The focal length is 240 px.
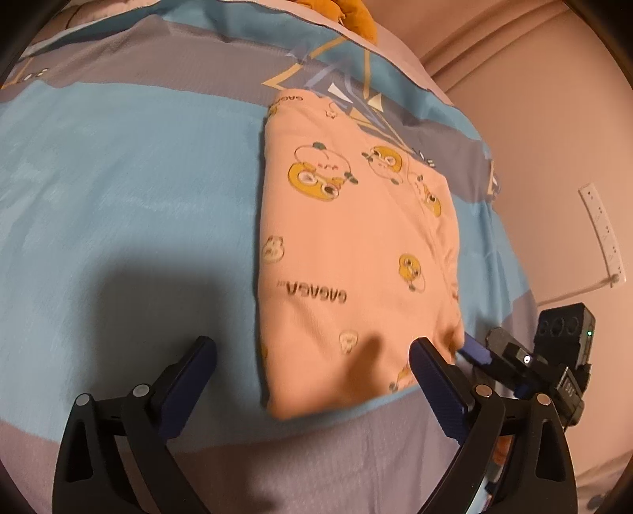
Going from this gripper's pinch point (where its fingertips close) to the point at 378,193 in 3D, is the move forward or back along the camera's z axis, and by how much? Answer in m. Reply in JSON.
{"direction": "forward", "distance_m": 0.038}

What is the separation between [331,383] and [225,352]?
0.179 ft

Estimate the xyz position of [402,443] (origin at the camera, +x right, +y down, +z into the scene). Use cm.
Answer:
(6.2, 12.2, 13.6)

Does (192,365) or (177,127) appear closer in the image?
(192,365)

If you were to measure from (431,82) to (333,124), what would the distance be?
28.79 inches

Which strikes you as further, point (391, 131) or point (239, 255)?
point (391, 131)

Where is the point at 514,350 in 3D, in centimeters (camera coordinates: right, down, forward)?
(14.7, 5.8, 13.0)

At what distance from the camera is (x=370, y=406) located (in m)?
0.13

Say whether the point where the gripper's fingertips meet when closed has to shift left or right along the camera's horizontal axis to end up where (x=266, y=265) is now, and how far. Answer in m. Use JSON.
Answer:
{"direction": "left", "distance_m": 0.025}

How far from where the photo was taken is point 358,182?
6.32 inches

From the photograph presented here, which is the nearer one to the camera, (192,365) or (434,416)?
(192,365)

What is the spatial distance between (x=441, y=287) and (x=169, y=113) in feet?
0.80

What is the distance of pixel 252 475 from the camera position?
85 mm

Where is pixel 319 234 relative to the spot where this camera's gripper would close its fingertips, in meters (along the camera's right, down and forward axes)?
(0.002, -0.056, 0.002)

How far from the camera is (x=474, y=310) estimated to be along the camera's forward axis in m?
0.26

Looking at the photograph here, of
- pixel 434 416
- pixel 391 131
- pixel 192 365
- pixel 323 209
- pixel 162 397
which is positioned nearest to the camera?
pixel 162 397

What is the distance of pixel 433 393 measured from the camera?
0.09 meters

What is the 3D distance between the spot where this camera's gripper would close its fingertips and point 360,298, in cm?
3.2

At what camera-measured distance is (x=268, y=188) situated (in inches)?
5.31

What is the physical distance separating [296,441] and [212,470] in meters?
0.05

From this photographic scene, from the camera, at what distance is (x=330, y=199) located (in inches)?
5.65

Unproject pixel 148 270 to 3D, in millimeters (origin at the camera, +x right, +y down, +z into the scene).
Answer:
(-79, -1, 95)

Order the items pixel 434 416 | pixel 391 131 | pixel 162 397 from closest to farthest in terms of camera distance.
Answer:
pixel 162 397 → pixel 434 416 → pixel 391 131

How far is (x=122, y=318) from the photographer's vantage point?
3.20 inches

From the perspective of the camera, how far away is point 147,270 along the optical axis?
0.09 m

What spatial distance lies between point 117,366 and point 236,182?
0.396 ft

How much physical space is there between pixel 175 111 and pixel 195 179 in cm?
6.9
